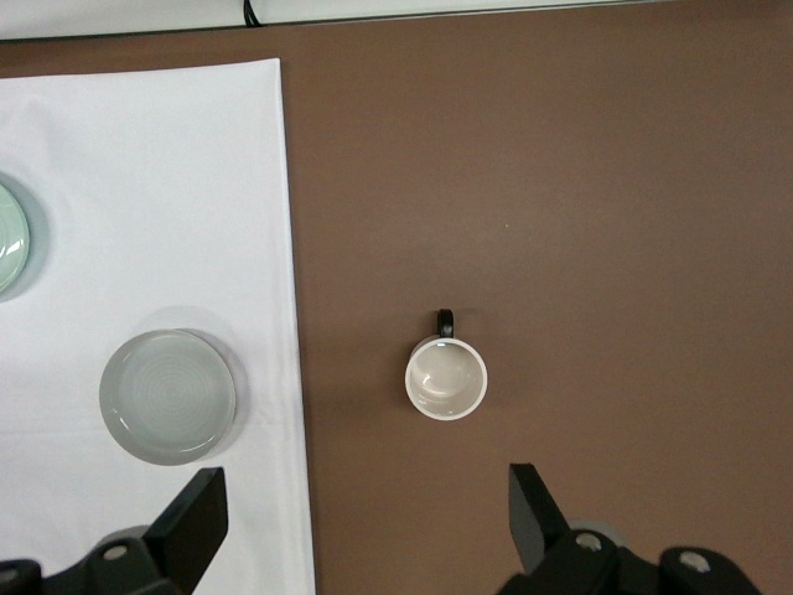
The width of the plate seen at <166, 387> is 7 in.
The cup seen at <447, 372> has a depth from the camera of 25 in.
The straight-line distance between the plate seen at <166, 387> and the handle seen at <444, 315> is 15 in.
